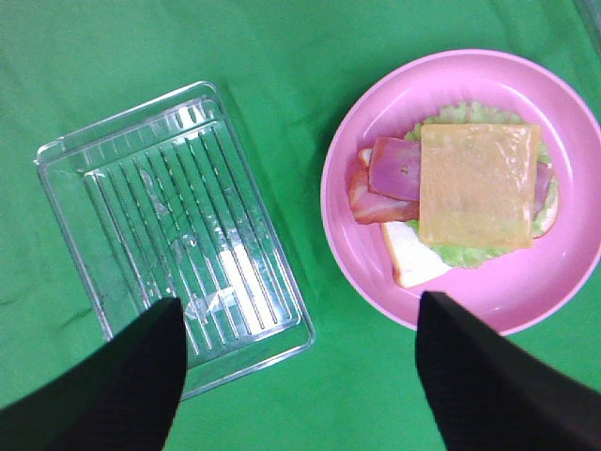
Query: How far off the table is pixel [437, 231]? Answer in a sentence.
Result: Measured up from the table, pixel [437, 231] is at 28 millimeters.
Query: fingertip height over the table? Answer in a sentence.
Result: To bring its tips level with the table, the hand must descend 245 millimeters.
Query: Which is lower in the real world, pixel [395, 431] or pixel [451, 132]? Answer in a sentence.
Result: The one that's lower is pixel [395, 431].
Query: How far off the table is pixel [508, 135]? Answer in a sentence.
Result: Relative to the table, the height of pixel [508, 135] is 36 millimeters.
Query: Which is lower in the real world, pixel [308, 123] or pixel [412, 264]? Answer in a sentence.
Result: The one that's lower is pixel [308, 123].
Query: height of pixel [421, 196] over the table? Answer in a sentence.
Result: Measured up from the table, pixel [421, 196] is at 32 millimeters.
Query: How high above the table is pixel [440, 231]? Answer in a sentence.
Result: Measured up from the table, pixel [440, 231] is at 28 millimeters.
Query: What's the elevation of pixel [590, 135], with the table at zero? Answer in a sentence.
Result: Pixel [590, 135] is 28 millimeters above the table.
